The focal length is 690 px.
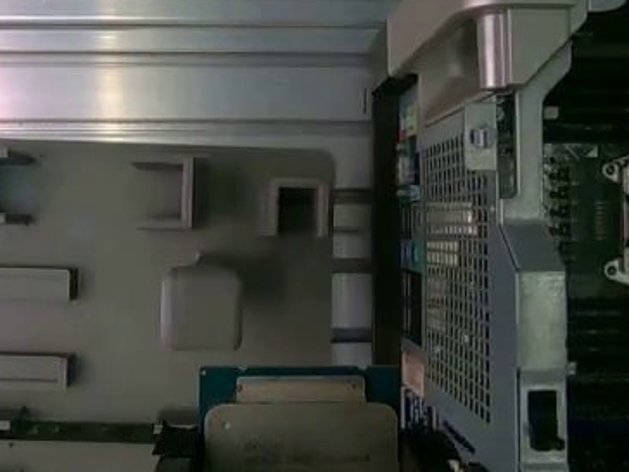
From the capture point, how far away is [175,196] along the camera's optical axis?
37.7 centimetres

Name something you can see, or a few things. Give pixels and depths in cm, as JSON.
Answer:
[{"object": "fixture plate", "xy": [125, 291], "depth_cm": 37.5}]

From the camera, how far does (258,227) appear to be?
1.260ft

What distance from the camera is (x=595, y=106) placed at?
393 millimetres

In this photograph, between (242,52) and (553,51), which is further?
(242,52)

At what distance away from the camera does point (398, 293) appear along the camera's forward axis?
0.383 m

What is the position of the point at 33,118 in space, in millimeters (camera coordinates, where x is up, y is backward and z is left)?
(66, -373, 159)

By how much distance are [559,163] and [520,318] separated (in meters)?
0.187

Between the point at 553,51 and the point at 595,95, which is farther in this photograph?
the point at 595,95

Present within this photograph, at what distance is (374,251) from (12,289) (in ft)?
0.651

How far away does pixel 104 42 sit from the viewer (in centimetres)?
37.7

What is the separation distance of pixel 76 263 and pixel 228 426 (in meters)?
0.249

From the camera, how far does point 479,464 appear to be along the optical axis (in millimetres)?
269

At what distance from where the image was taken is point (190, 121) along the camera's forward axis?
1.261ft

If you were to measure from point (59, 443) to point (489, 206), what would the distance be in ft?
0.871

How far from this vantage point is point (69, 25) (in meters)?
0.375

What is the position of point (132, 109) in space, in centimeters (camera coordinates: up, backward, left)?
(7.2, -38.0, 10.4)
